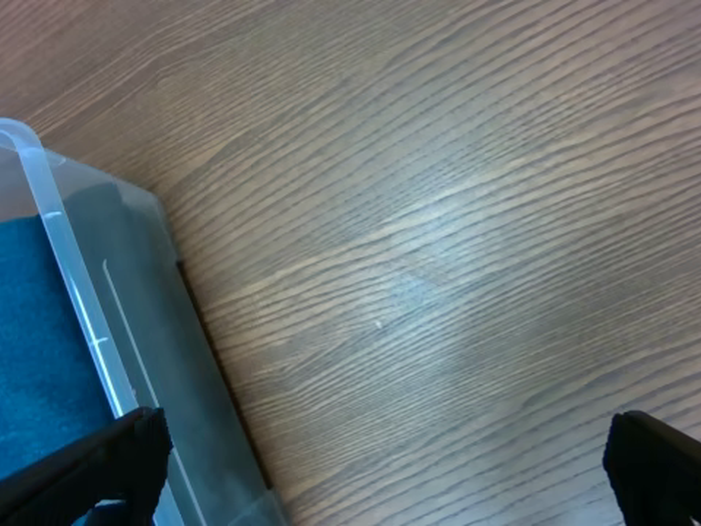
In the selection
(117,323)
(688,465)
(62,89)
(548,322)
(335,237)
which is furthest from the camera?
(62,89)

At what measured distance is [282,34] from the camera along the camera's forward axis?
40.0 centimetres

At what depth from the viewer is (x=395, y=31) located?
375 mm

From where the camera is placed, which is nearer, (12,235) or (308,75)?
(12,235)

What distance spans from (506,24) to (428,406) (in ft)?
0.981

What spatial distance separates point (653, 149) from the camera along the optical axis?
12.66 inches

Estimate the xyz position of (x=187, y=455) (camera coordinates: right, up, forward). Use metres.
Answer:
(-0.105, -0.124, 0.315)

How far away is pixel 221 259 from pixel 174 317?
0.211 ft

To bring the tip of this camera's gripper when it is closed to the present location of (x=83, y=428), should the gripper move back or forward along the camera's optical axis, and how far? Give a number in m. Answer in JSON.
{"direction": "forward", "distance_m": 0.201}

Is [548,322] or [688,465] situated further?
[548,322]

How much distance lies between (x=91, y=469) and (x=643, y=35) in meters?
0.405

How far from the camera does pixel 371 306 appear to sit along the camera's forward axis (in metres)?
0.375

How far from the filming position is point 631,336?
0.323m

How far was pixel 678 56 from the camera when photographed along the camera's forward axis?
12.53 inches

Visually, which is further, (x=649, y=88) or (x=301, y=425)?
(x=301, y=425)

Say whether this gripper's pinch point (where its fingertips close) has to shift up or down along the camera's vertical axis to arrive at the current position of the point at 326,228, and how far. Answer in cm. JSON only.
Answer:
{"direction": "up", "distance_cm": 6.2}

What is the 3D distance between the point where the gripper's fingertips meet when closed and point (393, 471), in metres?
0.302

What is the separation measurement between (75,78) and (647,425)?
1.719 ft

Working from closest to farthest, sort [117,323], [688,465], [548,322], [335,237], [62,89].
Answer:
[688,465] < [117,323] < [548,322] < [335,237] < [62,89]

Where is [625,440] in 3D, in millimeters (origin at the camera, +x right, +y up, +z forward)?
(52, -33, 85)

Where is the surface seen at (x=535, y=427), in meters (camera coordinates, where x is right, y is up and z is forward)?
(0.136, -0.121, 0.339)

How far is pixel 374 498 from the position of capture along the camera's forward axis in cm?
37.1

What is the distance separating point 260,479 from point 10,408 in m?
0.180

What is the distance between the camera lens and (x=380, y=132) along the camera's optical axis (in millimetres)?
376

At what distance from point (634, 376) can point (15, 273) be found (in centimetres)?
41.6

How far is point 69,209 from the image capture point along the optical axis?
29.9cm

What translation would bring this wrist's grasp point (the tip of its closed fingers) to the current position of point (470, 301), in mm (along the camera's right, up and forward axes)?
(84, 5, 259)
